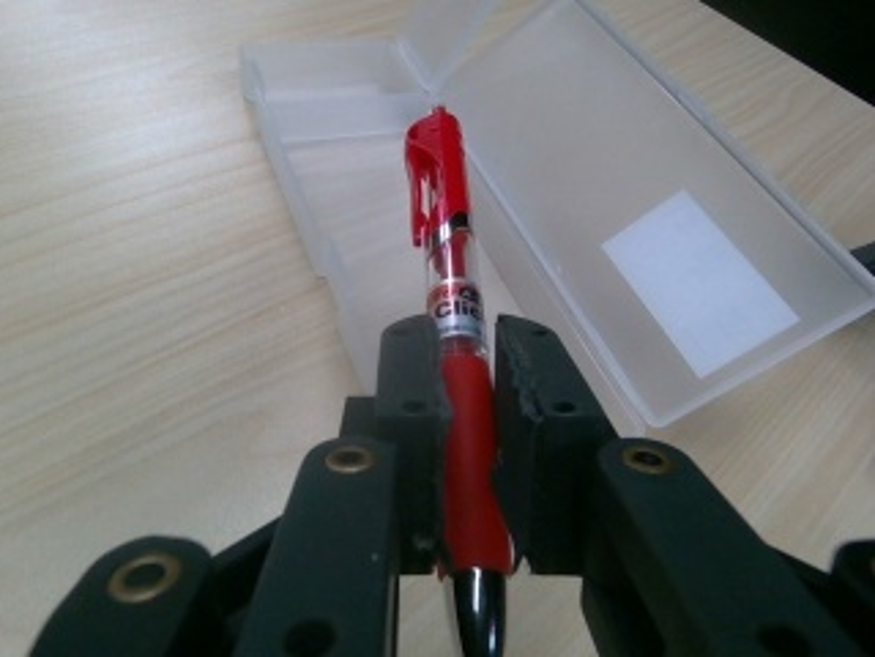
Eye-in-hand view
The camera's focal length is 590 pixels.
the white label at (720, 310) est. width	31 millimetres
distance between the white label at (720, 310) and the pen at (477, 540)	128 millimetres
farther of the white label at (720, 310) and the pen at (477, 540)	the white label
